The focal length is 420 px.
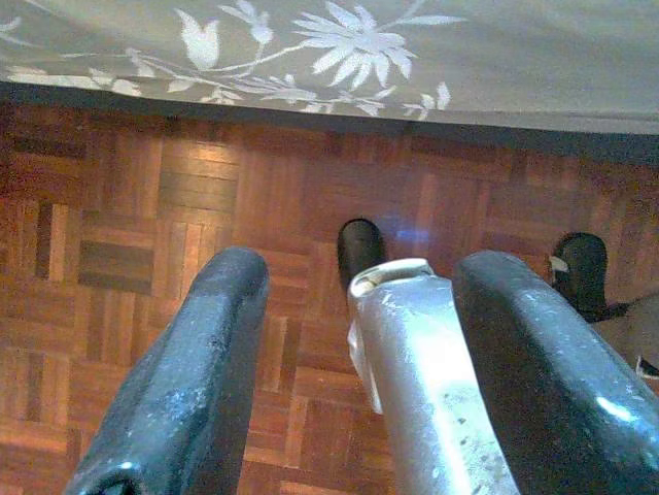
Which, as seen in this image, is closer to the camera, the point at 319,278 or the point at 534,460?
the point at 534,460

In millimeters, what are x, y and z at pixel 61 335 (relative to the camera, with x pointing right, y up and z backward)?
(-457, -149, -698)

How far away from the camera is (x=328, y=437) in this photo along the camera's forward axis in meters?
0.692

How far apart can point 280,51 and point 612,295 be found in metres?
0.639

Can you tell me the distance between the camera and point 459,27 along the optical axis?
257 millimetres

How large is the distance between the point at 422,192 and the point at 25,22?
0.517 m

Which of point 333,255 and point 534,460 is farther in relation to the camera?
point 333,255

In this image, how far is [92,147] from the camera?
0.663 metres

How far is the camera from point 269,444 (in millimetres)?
702

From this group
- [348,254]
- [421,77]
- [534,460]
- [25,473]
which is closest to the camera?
[534,460]

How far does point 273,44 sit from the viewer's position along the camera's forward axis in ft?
0.993

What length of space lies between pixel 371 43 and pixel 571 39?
5.04 inches

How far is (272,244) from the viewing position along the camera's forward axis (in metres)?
0.667

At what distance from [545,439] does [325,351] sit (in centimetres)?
63.1

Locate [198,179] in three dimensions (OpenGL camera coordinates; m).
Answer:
(-0.211, 0.109, -0.660)

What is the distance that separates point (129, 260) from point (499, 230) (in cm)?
60.4

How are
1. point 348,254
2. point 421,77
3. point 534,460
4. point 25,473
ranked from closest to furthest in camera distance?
point 534,460 → point 421,77 → point 348,254 → point 25,473

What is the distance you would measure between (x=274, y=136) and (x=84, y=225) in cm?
34.6

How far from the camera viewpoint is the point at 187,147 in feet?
2.148

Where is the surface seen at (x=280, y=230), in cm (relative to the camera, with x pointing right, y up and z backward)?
(-7.9, 2.8, -66.2)

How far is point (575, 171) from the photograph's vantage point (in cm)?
63.7

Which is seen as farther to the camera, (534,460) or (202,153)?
(202,153)

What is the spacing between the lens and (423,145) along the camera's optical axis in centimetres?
64.4
